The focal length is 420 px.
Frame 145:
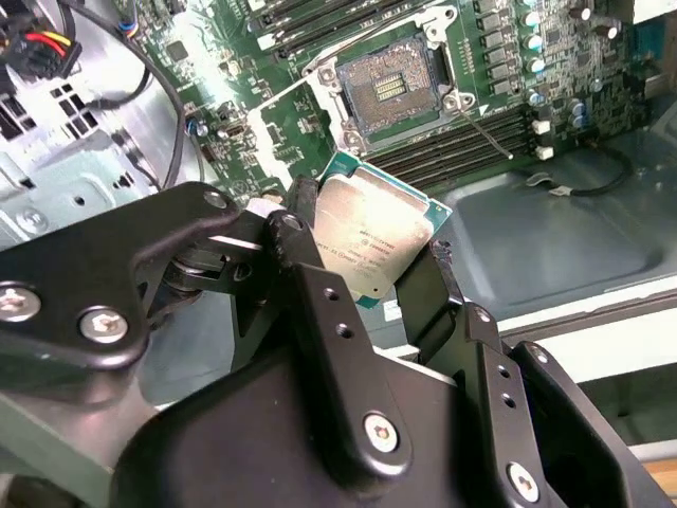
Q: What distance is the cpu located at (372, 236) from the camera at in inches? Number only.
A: 5.8
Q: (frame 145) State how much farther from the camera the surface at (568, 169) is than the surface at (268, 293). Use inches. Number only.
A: 7.2
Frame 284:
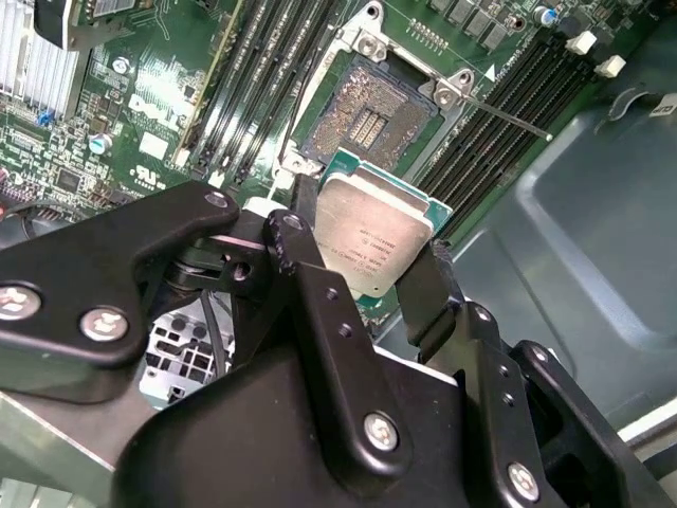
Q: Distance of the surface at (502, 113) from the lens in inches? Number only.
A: 8.4
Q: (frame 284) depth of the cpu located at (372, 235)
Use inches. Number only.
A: 5.8
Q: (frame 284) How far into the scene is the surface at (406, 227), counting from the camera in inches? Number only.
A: 5.7
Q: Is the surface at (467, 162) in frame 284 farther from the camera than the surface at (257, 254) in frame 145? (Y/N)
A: Y.
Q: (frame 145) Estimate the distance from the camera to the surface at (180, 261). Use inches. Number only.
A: 4.0
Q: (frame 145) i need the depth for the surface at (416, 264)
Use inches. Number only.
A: 6.0
